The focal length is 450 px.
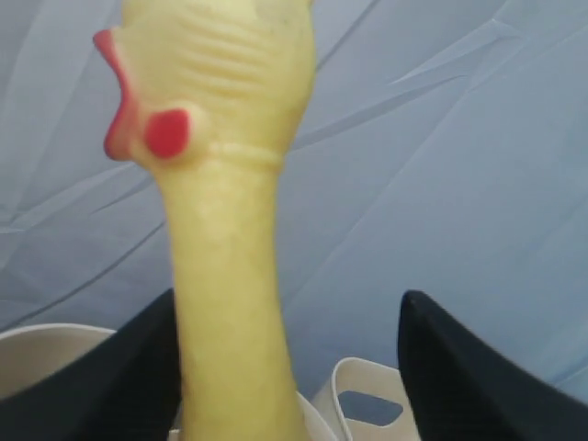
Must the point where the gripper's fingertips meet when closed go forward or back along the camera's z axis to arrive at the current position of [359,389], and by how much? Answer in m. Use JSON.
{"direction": "forward", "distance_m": 0.219}

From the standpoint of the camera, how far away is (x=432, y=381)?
0.312ft

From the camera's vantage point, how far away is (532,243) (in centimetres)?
54.6

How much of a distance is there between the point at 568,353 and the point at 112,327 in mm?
680

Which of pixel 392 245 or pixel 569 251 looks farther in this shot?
pixel 569 251

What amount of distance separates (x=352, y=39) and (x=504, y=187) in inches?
9.89

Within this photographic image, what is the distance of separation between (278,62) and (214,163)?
0.081 feet

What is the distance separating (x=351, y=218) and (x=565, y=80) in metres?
0.241

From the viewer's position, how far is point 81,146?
1.039ft

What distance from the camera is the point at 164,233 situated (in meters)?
0.379

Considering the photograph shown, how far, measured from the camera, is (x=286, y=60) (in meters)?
0.094

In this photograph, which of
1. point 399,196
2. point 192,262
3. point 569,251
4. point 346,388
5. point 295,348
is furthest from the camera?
point 569,251

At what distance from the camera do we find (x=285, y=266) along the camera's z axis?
0.441 m

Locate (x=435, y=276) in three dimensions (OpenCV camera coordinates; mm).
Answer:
(164, 87, 520)

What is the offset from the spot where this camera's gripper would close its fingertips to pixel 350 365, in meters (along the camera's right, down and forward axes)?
(0.039, 0.084, 0.200)

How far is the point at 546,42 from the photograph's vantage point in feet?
1.323

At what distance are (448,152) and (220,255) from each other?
15.11 inches

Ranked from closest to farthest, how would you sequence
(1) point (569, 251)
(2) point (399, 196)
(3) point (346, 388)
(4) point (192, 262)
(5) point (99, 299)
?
(4) point (192, 262)
(3) point (346, 388)
(5) point (99, 299)
(2) point (399, 196)
(1) point (569, 251)

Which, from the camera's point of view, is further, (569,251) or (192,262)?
(569,251)

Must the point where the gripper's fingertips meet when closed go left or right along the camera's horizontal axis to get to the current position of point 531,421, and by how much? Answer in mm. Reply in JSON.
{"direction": "right", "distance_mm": 32}

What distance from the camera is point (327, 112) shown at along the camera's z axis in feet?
1.212

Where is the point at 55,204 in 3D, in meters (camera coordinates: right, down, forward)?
(-0.174, 0.003, 0.334)

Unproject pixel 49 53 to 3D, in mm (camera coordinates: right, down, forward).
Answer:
(-148, -89, 278)

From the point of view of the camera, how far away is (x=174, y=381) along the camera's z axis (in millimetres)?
103

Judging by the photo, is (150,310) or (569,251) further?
(569,251)

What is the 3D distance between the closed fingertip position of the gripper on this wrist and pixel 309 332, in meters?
0.396

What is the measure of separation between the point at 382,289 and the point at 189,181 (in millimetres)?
443
